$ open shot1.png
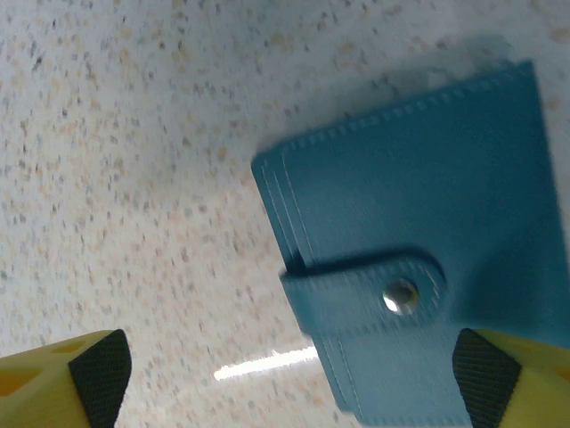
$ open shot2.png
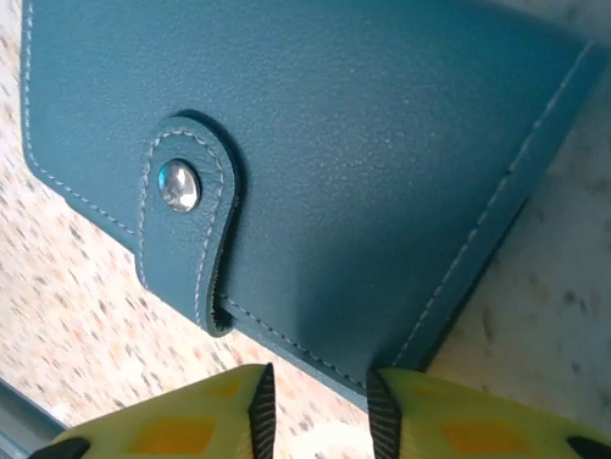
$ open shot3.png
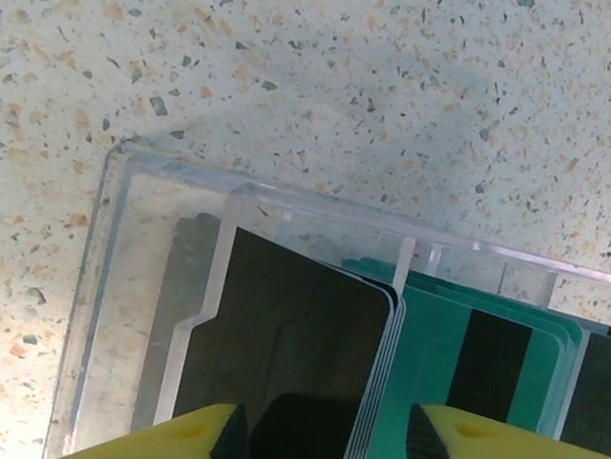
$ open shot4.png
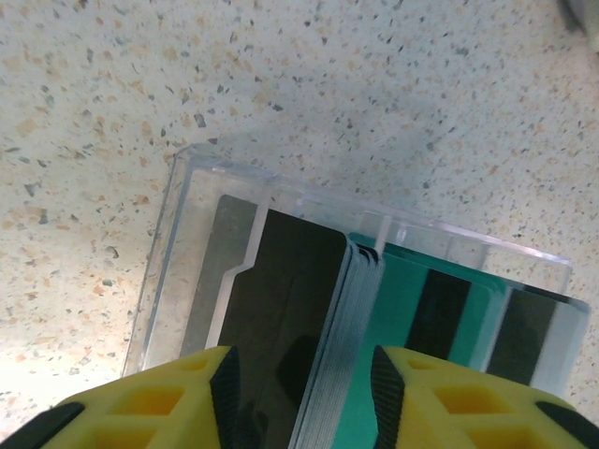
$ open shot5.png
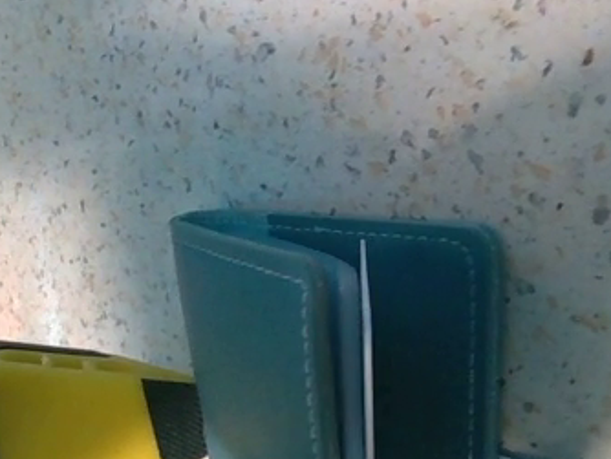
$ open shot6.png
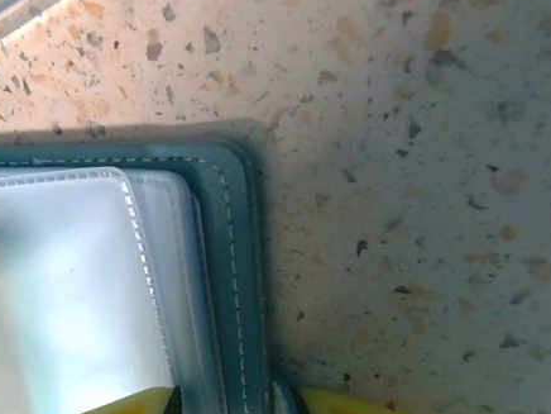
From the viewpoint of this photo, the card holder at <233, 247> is 0.08 meters away.
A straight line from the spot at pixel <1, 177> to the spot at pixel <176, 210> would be 0.04 meters long.
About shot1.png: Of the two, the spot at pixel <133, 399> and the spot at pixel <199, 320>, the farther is the spot at pixel <133, 399>.
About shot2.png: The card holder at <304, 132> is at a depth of 0.08 meters.
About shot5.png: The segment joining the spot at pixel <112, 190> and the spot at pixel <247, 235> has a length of 0.08 meters.
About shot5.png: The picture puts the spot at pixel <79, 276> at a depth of 0.24 meters.
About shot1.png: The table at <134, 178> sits 0.13 meters from the camera.
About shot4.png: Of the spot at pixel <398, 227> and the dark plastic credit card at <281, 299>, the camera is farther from the spot at pixel <398, 227>.
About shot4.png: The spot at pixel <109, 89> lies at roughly 0.11 meters from the camera.
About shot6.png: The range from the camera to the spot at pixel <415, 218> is 0.07 meters.
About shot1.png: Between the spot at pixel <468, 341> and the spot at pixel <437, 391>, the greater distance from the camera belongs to the spot at pixel <437, 391>.
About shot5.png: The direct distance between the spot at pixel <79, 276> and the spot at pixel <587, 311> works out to 0.18 meters.
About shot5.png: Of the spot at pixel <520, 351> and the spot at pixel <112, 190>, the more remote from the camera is the spot at pixel <112, 190>.
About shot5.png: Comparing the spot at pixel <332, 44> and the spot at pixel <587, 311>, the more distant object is the spot at pixel <332, 44>.
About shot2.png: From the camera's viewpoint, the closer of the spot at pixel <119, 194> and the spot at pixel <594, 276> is the spot at pixel <594, 276>.
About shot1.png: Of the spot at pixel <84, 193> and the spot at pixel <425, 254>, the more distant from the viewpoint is the spot at pixel <84, 193>.
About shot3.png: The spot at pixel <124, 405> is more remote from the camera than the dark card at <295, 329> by 0.03 meters.
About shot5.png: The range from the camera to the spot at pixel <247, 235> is 0.15 meters.
